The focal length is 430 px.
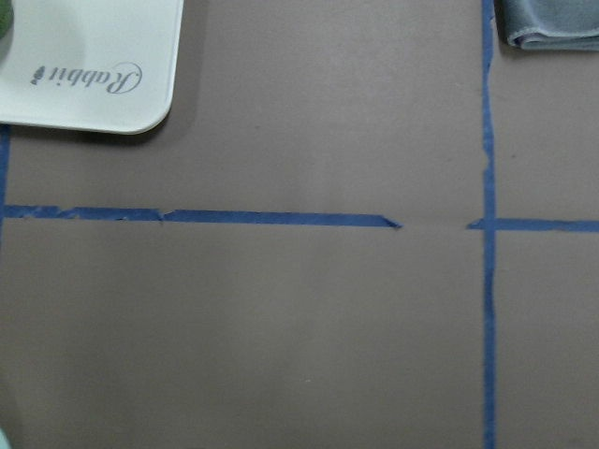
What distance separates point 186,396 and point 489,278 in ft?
0.850

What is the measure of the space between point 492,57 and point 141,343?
37.5 cm

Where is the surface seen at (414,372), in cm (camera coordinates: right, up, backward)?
(9.0, -11.9, -34.3)

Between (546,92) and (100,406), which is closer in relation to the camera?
(100,406)

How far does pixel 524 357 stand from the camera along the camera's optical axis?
348mm

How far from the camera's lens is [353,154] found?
35.8 cm

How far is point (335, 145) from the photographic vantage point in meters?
0.358

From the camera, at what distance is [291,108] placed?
1.182ft

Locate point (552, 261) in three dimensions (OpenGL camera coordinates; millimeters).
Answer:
(208, -32, -357)

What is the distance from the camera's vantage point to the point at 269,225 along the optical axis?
0.350 meters

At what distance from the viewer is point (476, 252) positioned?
355mm

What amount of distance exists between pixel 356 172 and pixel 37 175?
0.257 m

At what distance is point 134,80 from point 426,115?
24.4 centimetres

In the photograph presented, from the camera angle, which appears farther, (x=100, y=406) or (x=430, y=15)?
(x=430, y=15)

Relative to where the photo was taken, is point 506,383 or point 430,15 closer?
point 506,383

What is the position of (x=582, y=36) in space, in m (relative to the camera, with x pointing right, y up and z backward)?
(0.237, 0.157, -0.362)

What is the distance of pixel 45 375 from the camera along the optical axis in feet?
1.090

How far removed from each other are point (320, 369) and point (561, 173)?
259 mm

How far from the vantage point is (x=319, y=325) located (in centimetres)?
34.4

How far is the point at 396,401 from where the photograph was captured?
340 millimetres
